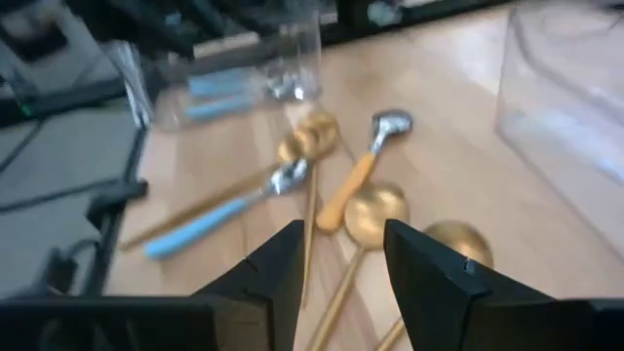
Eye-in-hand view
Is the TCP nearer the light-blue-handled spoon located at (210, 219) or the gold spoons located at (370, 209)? Among the light-blue-handled spoon located at (210, 219) and the gold spoons located at (370, 209), the end effector's fingertips are closer to the gold spoons.
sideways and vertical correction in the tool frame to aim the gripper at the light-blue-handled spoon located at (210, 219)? In the gripper's own frame, pointing the fingers straight at the light-blue-handled spoon located at (210, 219) calls for a shift of 10.1 cm left and 7.6 cm down.
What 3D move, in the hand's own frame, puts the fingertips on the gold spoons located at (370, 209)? The hand-frame displacement from the fingertips to the gold spoons located at (370, 209) is 3.2 cm right, 5.0 cm down and 11.6 cm forward.
